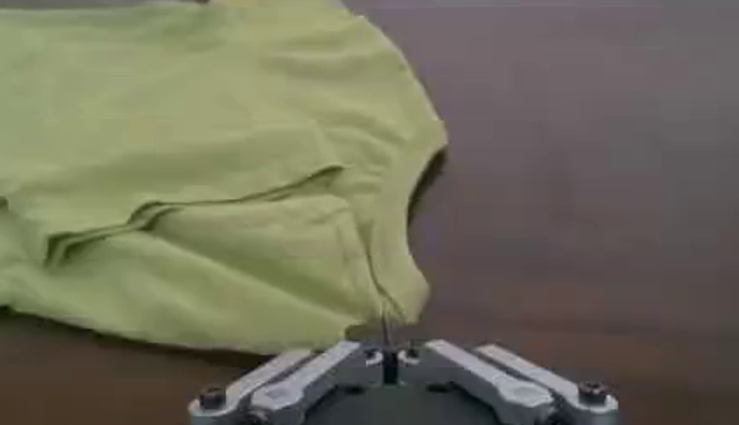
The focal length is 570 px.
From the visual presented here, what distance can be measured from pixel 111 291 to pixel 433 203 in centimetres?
17.4

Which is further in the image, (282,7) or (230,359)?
(282,7)

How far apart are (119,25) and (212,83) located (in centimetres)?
14.9

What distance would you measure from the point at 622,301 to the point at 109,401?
0.760 feet

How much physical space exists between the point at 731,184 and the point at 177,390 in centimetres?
31.6

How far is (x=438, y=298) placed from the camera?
0.273m

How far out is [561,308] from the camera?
10.49 inches

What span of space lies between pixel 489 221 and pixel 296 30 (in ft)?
0.853

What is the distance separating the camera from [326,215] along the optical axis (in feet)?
1.005

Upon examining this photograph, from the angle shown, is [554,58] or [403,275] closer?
[403,275]

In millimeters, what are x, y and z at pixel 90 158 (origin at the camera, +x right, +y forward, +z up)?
(-175, 352, 34)

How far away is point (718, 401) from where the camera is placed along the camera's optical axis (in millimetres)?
230

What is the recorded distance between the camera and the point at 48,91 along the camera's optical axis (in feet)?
1.405

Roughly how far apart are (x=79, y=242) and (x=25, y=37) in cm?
30.6

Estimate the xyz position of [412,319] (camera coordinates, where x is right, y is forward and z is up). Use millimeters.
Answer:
(19, 262, -48)

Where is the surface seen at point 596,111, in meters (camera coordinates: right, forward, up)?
(0.155, 0.390, 0.069)

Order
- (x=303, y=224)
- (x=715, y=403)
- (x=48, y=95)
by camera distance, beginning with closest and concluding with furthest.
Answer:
(x=715, y=403)
(x=303, y=224)
(x=48, y=95)

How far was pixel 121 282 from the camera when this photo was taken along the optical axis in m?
0.281

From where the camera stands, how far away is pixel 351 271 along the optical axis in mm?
280

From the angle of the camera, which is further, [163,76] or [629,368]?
[163,76]

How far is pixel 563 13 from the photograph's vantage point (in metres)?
0.512

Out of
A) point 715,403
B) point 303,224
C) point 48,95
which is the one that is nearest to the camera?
point 715,403

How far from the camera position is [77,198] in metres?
0.328
